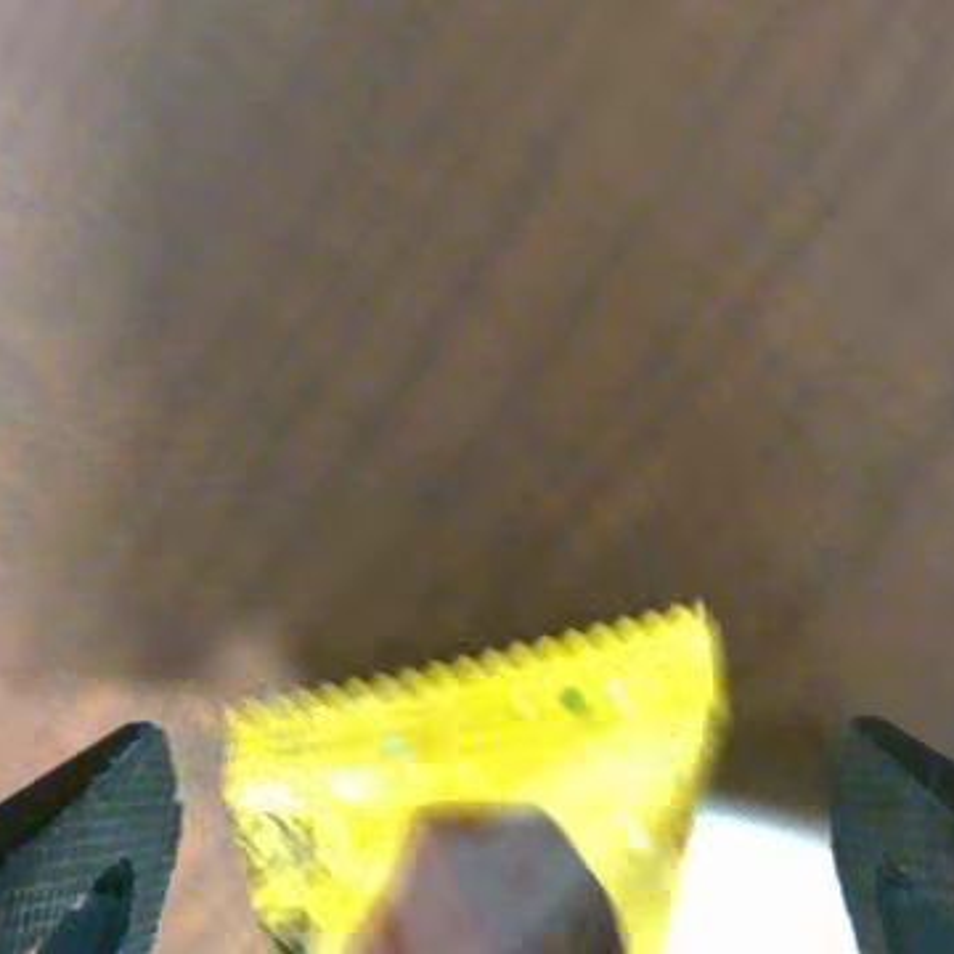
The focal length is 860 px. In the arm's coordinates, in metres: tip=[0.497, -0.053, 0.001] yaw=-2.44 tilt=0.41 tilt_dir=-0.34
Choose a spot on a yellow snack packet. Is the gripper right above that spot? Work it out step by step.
Yellow snack packet: at (528, 703)
Spot straight below the gripper: (491, 788)
Offset right in the picture: about 0.003 m
Offset up in the picture: about 0.010 m
Picture right, in the arm's axes = (cos(yaw), sin(yaw)) = (cos(-2.44), sin(-2.44)) = (-0.764, -0.645)
Picture up, in the arm's axes = (-sin(yaw), cos(yaw)) = (0.645, -0.764)
Move = offset right * picture right + offset up * picture up = 0.003 * (-0.764, -0.645) + 0.010 * (0.645, -0.764) = (0.004, -0.010) m
Target = tip + move = (0.497, -0.053) + (0.004, -0.010) = (0.501, -0.063) m
Distance to move = sqrt(0.004^2 + (-0.010)^2) = 0.011 m
Lined up (within 0.02 m)? 0.011 < 0.02, so yes
